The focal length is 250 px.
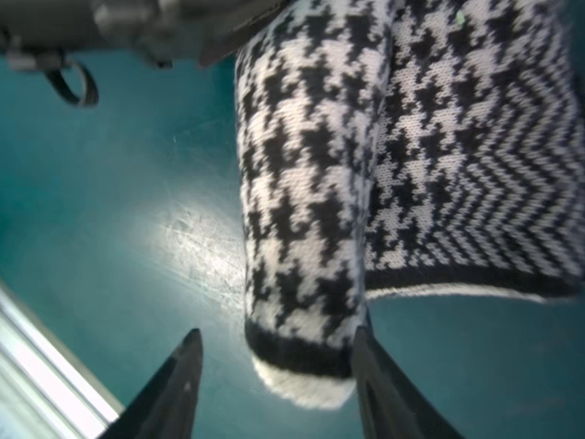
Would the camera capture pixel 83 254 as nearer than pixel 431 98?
No

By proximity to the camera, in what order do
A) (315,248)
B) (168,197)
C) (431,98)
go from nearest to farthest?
(315,248) < (431,98) < (168,197)

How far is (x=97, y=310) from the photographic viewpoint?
0.696ft

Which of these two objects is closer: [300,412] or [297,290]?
[297,290]

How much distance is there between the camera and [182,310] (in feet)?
0.674

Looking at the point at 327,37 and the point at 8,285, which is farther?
the point at 8,285

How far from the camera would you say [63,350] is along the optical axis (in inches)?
8.58

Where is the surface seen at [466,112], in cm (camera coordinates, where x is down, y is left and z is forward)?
(-5.8, -10.0, 15.1)

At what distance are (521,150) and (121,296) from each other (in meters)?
0.305

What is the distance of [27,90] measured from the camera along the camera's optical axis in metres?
0.200

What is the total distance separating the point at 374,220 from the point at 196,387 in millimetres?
127

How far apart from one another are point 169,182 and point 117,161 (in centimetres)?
5.1

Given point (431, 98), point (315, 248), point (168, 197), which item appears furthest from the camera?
point (168, 197)

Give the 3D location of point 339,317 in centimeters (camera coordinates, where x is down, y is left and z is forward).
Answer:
(3.9, -1.9, 10.8)

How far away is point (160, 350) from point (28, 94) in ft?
0.812

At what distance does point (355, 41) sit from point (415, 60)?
61mm

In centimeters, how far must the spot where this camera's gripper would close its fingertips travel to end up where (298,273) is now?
3.1

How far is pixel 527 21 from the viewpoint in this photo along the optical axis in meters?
0.142

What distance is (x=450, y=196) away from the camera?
155 mm

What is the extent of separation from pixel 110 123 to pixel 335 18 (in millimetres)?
198

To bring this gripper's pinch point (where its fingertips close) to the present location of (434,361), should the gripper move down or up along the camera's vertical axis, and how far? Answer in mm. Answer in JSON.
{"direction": "down", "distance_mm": 51}

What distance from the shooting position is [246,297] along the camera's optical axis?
0.125 meters

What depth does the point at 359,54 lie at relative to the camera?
0.362 feet

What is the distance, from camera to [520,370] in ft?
0.642

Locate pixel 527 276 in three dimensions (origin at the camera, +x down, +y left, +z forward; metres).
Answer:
(0.029, -0.129, 0.149)

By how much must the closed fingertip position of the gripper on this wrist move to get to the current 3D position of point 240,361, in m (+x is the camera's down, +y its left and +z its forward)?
(0.063, 0.037, 0.110)

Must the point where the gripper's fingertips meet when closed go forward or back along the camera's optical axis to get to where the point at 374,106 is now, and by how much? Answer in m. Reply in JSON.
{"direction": "forward", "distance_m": 0.025}
